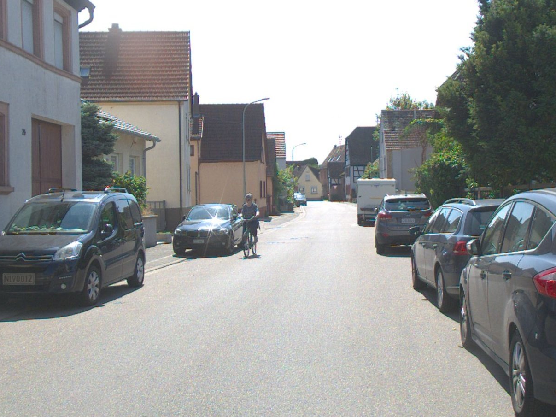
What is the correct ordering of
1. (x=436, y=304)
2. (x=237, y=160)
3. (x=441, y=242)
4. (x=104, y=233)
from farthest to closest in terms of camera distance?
(x=237, y=160) → (x=104, y=233) → (x=436, y=304) → (x=441, y=242)

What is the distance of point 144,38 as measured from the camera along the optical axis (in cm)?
4232

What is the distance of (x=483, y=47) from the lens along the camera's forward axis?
18568 mm

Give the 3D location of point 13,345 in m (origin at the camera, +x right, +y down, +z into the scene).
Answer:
(-3.04, 1.50, 8.54)

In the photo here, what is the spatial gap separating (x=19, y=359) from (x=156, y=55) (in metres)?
35.4

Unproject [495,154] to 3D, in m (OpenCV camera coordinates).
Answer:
(5.26, -1.26, 18.01)

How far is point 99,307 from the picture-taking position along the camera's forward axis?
458 inches

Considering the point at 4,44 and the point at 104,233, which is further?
the point at 4,44

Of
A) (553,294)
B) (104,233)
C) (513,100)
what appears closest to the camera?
(553,294)

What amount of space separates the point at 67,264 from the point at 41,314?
33.9 inches

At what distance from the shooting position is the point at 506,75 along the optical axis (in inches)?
703

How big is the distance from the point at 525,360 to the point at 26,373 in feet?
14.7

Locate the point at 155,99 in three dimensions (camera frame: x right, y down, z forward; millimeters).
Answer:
(-6425, -5399, 38725)

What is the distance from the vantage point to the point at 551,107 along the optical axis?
654 inches

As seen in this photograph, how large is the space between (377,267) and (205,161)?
137 feet

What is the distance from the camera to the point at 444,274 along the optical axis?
1048 cm

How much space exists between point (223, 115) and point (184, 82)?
2130cm

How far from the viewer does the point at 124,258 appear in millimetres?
13152

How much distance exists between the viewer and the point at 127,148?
3118 centimetres

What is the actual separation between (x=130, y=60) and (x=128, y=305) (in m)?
31.3

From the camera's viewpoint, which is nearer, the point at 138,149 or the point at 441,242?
the point at 441,242

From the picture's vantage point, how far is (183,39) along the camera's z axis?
139 feet

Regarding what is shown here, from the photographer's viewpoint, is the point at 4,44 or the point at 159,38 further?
the point at 159,38
